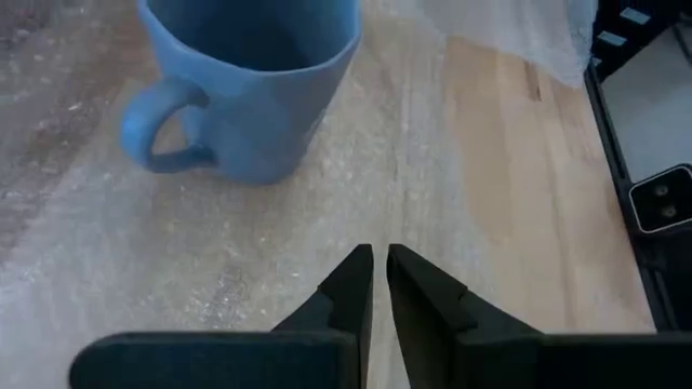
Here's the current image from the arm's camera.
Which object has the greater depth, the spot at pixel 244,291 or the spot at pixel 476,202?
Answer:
the spot at pixel 476,202
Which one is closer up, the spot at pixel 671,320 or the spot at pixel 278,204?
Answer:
the spot at pixel 278,204
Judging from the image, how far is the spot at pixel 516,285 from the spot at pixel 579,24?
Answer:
about 36.5 centimeters
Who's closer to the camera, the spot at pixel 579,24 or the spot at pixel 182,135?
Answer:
the spot at pixel 182,135
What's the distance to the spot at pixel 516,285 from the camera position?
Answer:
about 22.8 centimeters
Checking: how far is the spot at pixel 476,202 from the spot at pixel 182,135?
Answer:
about 20.1 centimeters
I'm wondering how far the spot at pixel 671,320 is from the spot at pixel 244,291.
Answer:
about 28.9 centimeters
